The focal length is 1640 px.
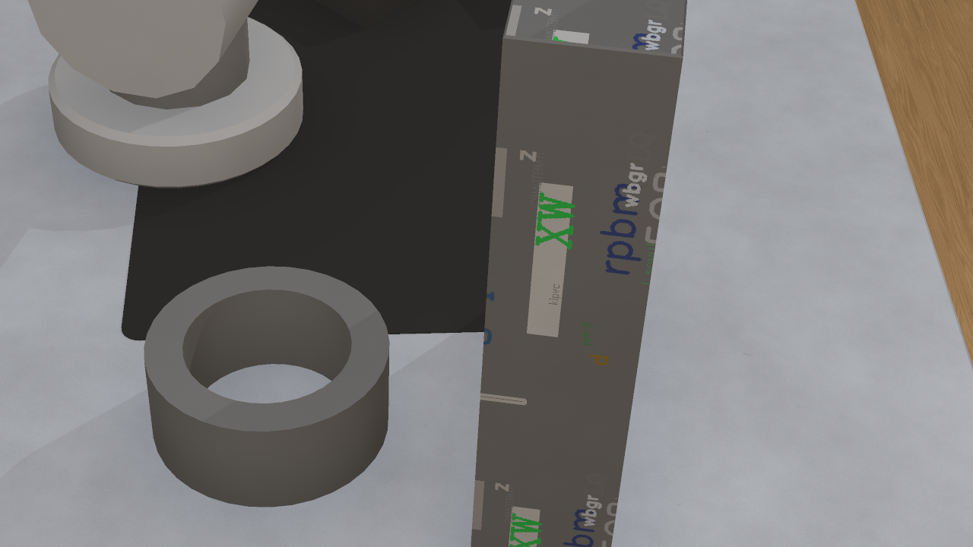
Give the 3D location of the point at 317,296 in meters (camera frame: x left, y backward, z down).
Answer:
(0.079, -0.766, 0.011)

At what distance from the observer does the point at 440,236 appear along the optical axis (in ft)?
2.889

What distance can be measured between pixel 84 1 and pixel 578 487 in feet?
1.272

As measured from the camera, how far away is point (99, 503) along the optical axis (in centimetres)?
72.6

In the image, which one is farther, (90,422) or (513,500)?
(90,422)

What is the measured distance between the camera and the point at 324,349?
0.782 meters

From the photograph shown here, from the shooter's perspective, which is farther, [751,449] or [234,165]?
[234,165]

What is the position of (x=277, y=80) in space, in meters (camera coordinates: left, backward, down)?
(0.118, -0.925, -0.109)

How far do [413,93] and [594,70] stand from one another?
47.7 centimetres

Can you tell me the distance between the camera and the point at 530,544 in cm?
66.4

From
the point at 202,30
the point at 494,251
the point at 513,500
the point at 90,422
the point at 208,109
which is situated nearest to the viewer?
the point at 494,251

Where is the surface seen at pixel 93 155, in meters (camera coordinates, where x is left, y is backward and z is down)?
(0.215, -0.895, -0.065)

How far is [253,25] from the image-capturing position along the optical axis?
969mm

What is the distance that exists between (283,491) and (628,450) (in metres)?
0.162

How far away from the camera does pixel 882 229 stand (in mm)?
905

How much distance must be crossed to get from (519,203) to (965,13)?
2.141 m

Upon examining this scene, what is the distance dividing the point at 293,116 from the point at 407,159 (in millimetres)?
68

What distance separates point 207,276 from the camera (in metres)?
0.846

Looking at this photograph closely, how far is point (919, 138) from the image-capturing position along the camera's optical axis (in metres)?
2.264

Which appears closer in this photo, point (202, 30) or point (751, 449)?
point (751, 449)

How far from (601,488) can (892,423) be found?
0.700ft

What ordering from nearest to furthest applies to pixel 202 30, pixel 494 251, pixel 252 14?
pixel 494 251 → pixel 202 30 → pixel 252 14

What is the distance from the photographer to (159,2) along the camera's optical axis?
0.833 m
